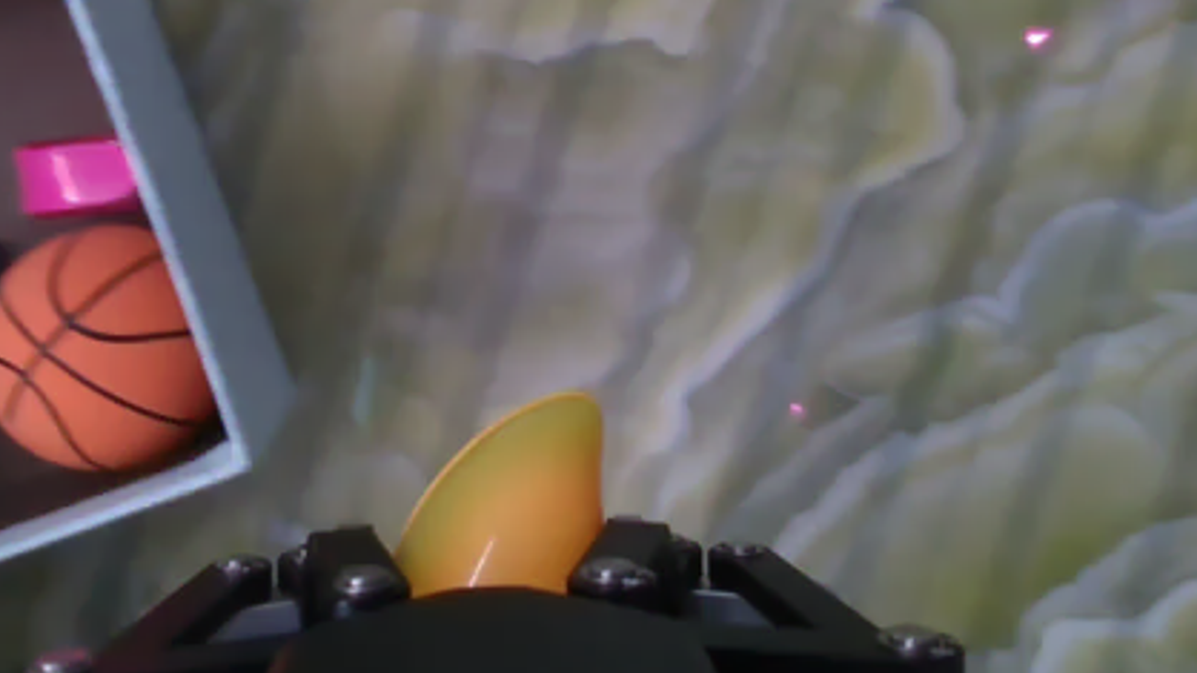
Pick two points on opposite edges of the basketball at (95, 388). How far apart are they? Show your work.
Real size ~ 5.6 cm
Edges: (46, 241), (122, 469)
Apparent size = sqrt((122 - 46)**2 + (469 - 241)**2) = 240 px
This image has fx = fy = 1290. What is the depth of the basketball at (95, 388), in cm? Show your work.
Depth = focal length * real size / apparent size = 1290 * 5.6 / 240 = 30.1 cm
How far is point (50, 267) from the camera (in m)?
0.302
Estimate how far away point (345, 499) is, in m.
0.359
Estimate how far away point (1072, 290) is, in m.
0.360
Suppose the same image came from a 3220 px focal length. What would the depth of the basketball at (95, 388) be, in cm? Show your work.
Depth = focal length * real size / apparent size = 3220 * 5.6 / 240 = 75.1 cm
